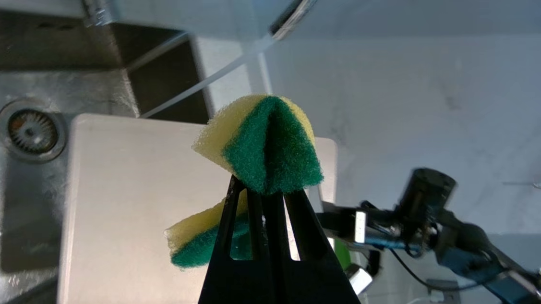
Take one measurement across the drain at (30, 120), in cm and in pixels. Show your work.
True span ~ 11.7 cm
Opposite edges: (30, 99), (30, 161)
Span in pixels = 161 - 99 = 62 px
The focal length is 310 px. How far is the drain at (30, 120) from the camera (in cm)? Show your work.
Distance from the camera = focal length * true span / span in pixels = 310 * 11.7 / 62 = 58.5 cm
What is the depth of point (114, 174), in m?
0.380
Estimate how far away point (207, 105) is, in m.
0.660
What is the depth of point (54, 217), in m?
0.586
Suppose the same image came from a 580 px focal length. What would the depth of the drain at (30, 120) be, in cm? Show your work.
Distance from the camera = focal length * true span / span in pixels = 580 * 11.7 / 62 = 109.5 cm
